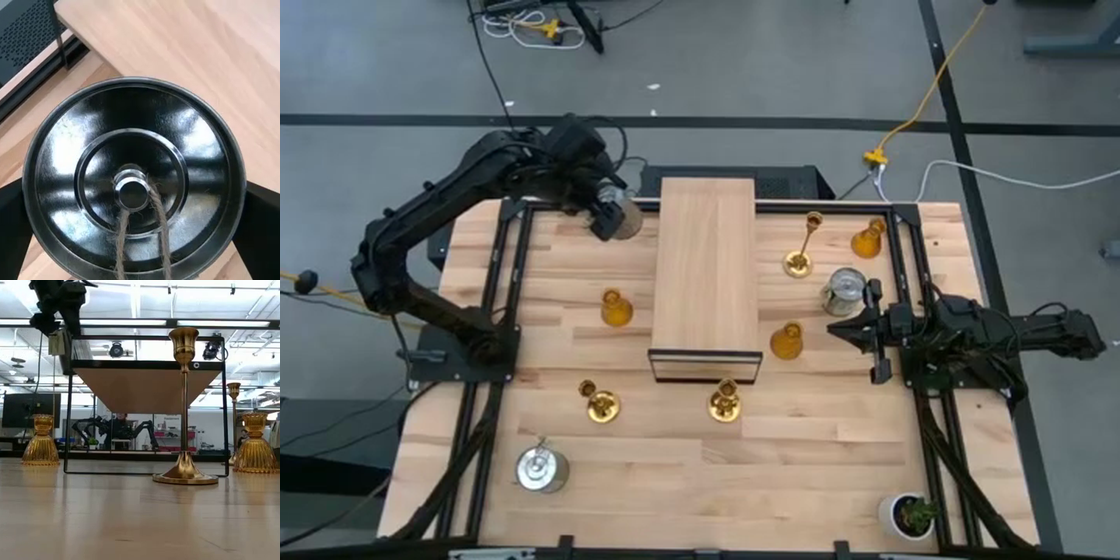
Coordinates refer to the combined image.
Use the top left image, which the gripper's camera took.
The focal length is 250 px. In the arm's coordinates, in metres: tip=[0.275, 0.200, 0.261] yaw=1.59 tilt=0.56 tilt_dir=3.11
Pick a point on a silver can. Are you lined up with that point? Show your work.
Silver can: pixel (134, 188)
Going straight down, the gripper lands at: (130, 186)
Offset right in the picture: about -0.003 m
Offset up in the picture: about -0.002 m
Picture right, in the arm's axes = (cos(yaw), sin(yaw)) = (cos(1.59), sin(1.59)) = (-0.019, 1.000)
Picture up, in the arm's axes = (-sin(yaw), cos(yaw)) = (-1.000, -0.019)
Move = offset right * picture right + offset up * picture up = -0.003 * (-0.019, 1.000) + (-0.002) * (-1.000, -0.019) = (0.002, -0.003) m
Target = tip + move = (0.275, 0.200) + (0.002, -0.003) = (0.277, 0.197) m
Distance to move = sqrt(0.002^2 + (-0.003)^2) = 0.004 m
Lined up (within 0.02 m)? 0.004 < 0.02, so yes
